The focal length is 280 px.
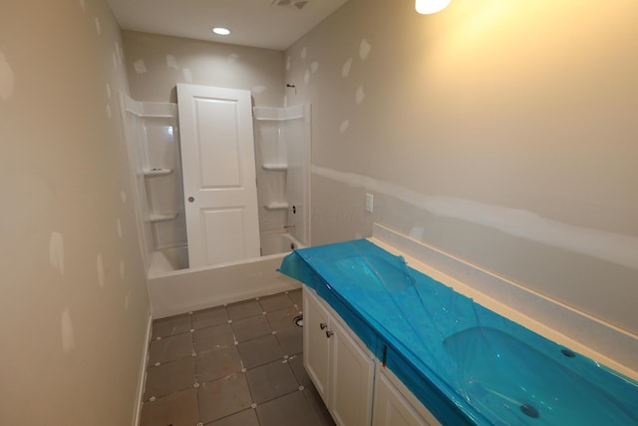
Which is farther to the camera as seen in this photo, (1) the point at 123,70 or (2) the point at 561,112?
(1) the point at 123,70

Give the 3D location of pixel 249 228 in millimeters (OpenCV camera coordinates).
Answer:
(-737, 170, 2967)

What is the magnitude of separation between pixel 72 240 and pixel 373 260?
4.20 feet

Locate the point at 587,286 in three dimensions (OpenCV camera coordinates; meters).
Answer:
(0.85, 0.23, 0.89)

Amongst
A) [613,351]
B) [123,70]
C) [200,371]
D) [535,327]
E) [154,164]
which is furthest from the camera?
[154,164]

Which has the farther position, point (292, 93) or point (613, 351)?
point (292, 93)

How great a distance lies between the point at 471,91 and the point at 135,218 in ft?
7.43

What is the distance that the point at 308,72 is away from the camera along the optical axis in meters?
2.54

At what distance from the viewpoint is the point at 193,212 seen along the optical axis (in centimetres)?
273

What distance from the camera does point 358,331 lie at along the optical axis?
43.2 inches

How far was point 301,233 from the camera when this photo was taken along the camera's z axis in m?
3.02

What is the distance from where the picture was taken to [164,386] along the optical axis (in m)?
1.72

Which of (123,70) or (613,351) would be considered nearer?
(613,351)

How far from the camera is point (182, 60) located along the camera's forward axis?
2.68 metres

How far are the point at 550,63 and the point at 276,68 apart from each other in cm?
269

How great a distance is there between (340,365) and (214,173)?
2179mm

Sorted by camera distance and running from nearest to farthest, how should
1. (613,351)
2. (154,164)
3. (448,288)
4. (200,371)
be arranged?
(613,351), (448,288), (200,371), (154,164)

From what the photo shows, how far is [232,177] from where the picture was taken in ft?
9.37

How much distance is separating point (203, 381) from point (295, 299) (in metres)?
1.06

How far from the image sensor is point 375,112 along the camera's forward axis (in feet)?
5.75

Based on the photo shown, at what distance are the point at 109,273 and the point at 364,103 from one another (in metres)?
1.71

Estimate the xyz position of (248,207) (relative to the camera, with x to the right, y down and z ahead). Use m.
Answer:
(-0.74, -0.06, 2.94)

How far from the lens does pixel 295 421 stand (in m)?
1.52
